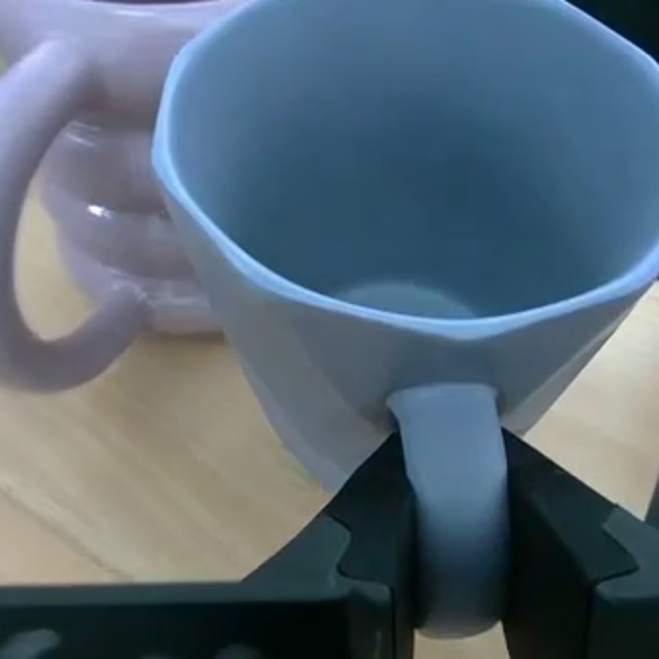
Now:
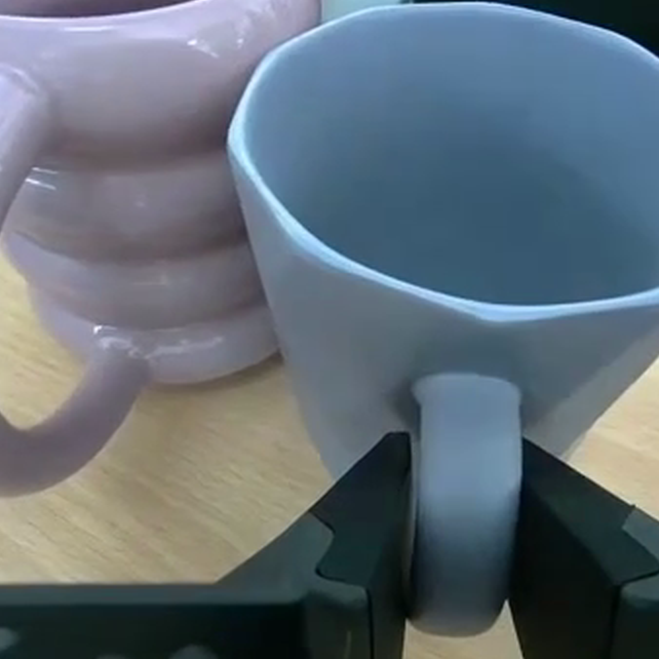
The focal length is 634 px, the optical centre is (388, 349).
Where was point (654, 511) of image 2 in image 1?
[584, 469]
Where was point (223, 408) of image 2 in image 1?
[217, 357]
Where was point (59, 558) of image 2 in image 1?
[65, 465]
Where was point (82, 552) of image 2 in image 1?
[85, 462]
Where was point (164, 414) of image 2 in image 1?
[165, 358]
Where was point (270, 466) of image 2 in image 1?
[253, 407]
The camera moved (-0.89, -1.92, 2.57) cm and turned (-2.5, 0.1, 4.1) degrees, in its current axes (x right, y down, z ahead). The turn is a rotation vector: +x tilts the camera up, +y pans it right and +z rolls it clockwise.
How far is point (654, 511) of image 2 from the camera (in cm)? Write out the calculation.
Match in image 1: (584, 469)
Lens distortion: small
Corrected for the turn = (584, 469) rotated by (2.5, -0.1, -4.1) degrees = (588, 426)
Shift in y = 426 - 511 = -85 px
Pixels from centre = 426 - 349 = 77 px
Depth = (focal length · move down - pixels from centre · move ahead) / shift = (634 · (-1.92) - 77 · 2.57) / (-85) = (-1217.28 - 197.89) / (-85) = -1415.17 / (-85) = 16.6 cm
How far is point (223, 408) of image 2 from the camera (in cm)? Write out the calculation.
Match in image 1: (217, 357)
Lens distortion: small
Corrected for the turn = (217, 357) rotated by (2.5, -0.1, -4.1) degrees = (216, 342)
Shift in y = 342 - 408 = -66 px
Pixels from centre = 342 - 349 = -7 px
Depth = (focal length · move down - pixels from centre · move ahead) / shift = (634 · (-1.92) - (-7) · 2.57) / (-66) = (-1217.28 - (-17.99)) / (-66) = -1199.29 / (-66) = 18.2 cm
